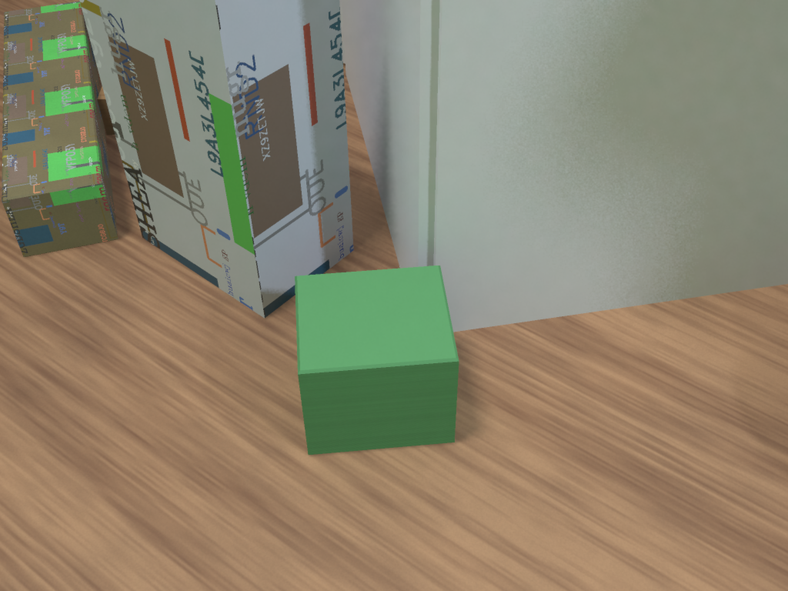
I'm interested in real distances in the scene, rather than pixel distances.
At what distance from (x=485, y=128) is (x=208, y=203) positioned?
0.420 ft

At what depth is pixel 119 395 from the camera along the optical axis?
1.300 feet

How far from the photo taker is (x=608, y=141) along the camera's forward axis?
36.1cm

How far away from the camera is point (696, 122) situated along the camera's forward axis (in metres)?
0.36

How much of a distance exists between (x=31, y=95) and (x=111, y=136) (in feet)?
0.17

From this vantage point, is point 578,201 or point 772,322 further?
point 772,322

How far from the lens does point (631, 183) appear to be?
0.38 meters

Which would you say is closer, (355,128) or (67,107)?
(67,107)

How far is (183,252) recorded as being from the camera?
446 millimetres

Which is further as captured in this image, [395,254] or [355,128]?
[355,128]

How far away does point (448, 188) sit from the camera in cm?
36.2

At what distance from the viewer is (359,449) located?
37.2 centimetres

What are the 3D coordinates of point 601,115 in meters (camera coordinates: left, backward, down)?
(-0.078, -0.351, -0.068)

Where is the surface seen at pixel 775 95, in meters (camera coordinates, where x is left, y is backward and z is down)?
(-0.147, -0.360, -0.077)

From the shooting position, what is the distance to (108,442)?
0.38 meters

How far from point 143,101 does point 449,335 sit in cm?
16.3

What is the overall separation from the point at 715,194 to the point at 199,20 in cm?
21.9

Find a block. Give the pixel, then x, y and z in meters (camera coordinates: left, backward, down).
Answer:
(375,359), at (0.007, -0.341, 0.023)
